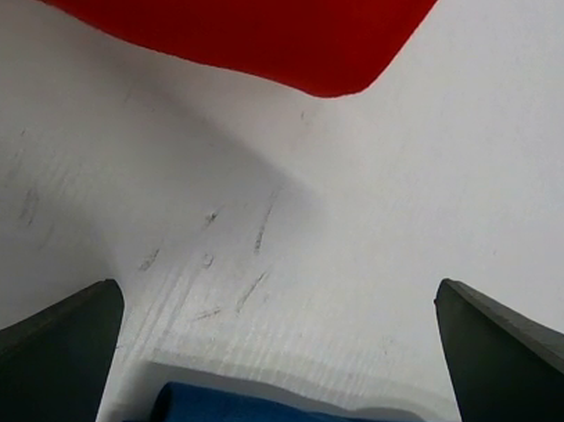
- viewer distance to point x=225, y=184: 0.166 meters
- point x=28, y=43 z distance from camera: 0.129 meters
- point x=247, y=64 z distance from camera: 0.132 meters
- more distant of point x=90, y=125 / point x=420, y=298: point x=420, y=298
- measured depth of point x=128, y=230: 0.152 meters
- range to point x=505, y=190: 0.251 meters
